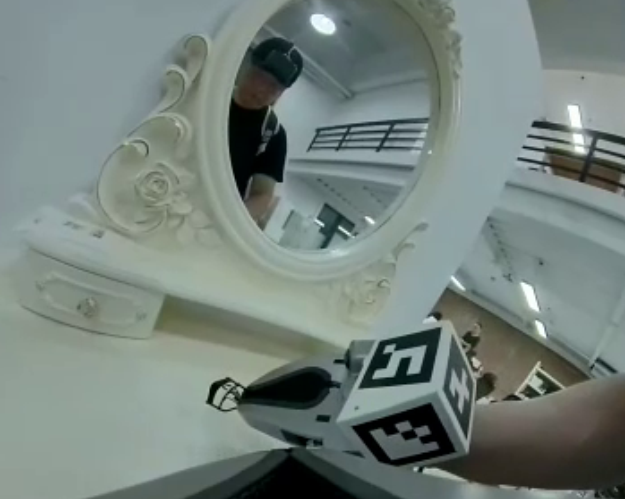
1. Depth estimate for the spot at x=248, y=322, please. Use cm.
51.0 cm
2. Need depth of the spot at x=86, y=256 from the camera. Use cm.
25.8 cm
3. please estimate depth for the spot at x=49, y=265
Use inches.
9.0 in
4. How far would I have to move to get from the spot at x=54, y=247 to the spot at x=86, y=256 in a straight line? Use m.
0.039 m
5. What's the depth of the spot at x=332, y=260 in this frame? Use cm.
58.8 cm
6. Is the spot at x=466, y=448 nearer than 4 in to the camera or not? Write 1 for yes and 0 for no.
0
